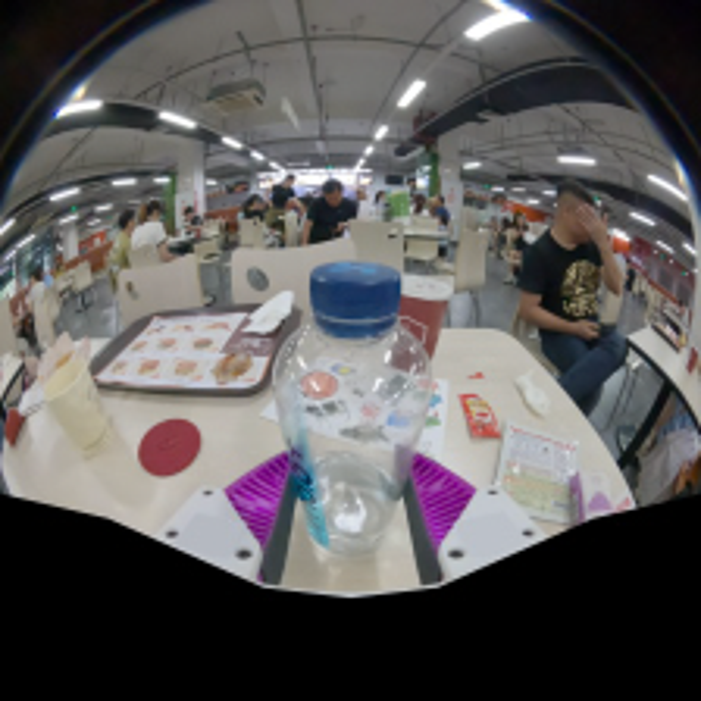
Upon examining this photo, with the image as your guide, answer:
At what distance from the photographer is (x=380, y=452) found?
0.275 ft

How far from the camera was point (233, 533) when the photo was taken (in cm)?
6.4

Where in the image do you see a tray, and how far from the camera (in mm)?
(173, 352), 412 mm

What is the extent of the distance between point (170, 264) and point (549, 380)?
0.98 meters

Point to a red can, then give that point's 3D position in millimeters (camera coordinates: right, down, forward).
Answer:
(424, 320), at (93, -37, 344)

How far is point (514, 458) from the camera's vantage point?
9.59 inches

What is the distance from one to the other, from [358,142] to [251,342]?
7.68 m

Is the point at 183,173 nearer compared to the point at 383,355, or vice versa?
the point at 383,355

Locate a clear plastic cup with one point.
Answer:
(355,439)

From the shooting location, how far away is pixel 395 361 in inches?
3.25

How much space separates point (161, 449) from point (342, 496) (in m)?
0.27

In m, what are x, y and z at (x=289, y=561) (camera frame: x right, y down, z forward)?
(-0.049, 0.167, 0.161)

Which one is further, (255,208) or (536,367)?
(255,208)

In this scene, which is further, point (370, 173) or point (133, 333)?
point (370, 173)

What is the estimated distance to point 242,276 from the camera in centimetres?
65.3

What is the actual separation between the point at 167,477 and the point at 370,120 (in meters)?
6.91

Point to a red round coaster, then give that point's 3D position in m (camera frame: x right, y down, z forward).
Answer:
[170, 449], at (-0.208, 0.114, 0.245)

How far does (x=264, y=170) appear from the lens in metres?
6.21

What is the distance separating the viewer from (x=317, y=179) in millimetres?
6632

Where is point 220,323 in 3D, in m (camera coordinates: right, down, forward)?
(-0.266, -0.051, 0.508)

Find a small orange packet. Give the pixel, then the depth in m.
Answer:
(477,414), 0.310 m

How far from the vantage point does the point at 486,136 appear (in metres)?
4.11

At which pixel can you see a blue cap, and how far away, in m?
[355,298], 0.074 m
